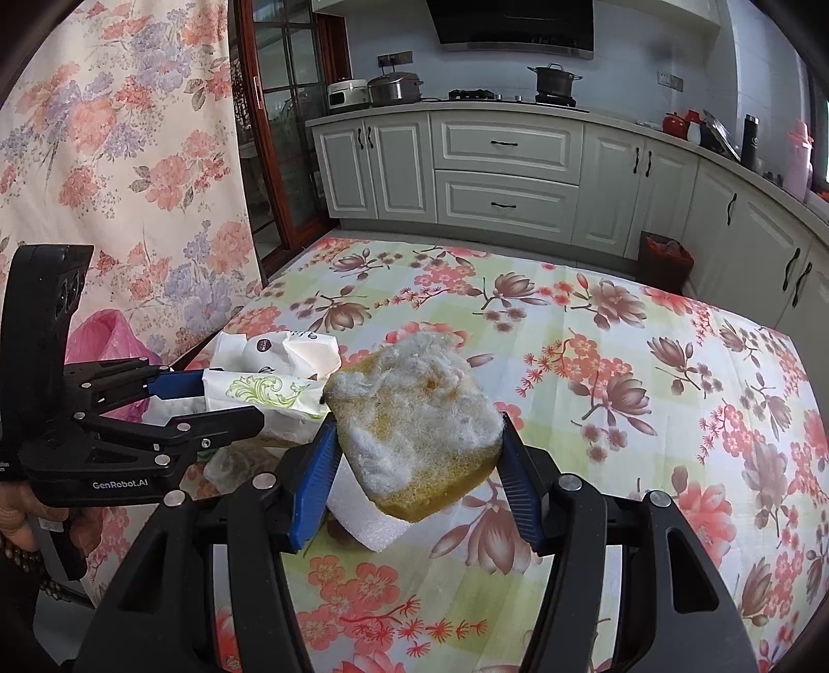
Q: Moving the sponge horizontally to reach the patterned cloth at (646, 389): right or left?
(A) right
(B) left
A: A
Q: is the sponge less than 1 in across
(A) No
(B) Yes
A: A
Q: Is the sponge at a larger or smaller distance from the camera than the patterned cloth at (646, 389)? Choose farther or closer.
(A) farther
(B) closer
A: B
